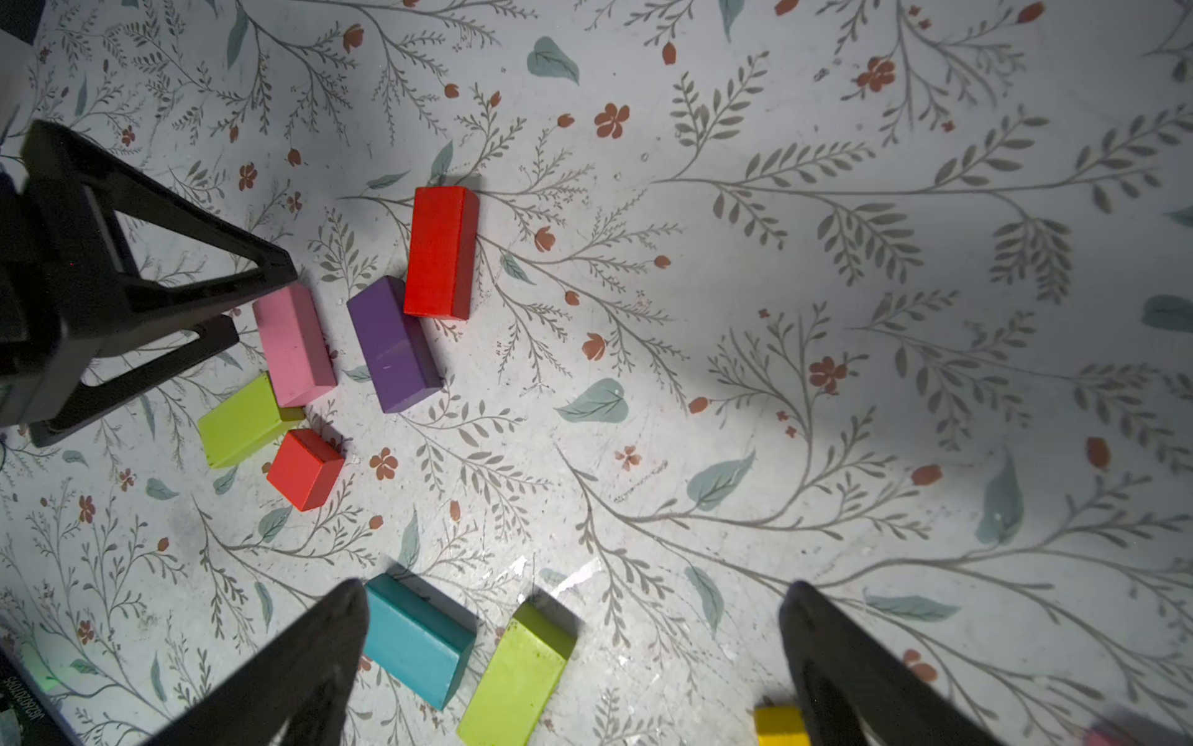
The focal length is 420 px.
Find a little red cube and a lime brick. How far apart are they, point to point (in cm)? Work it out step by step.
Little red cube: pixel (305, 468), depth ≈ 22.2 cm
Lime brick: pixel (516, 672), depth ≈ 18.3 cm
Gap across the image ≈ 13.9 cm
Depth gap = 22.2 − 18.3 = 3.9 cm
Straight-line distance = √(gap across the image² + depth gap²) = √(13.9² + 3.9²) = 14.4 cm
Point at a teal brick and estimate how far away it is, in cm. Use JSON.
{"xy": [414, 639], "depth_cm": 19.8}
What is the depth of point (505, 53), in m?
0.218
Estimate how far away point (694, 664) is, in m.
0.176
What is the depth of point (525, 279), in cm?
20.8
